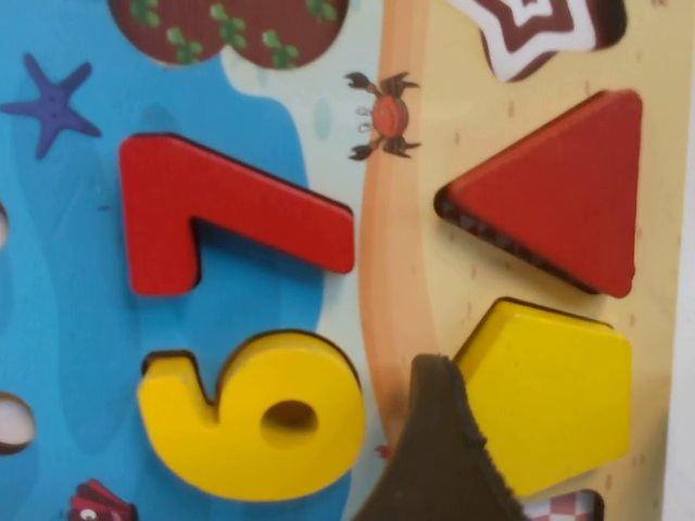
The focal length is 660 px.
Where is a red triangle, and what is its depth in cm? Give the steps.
Position in the image: (565, 195)
Endpoints: (447, 185), (636, 194)
Apparent size = √((636 − 447)² + (194 − 185)²) = 189 px
True size ≈ 3.2 cm
Distance = focal length × true size / apparent size = 660 × 3.2 / 189 = 11.2 cm
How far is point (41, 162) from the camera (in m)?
0.112
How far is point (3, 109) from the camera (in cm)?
11.0
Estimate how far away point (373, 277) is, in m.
0.119
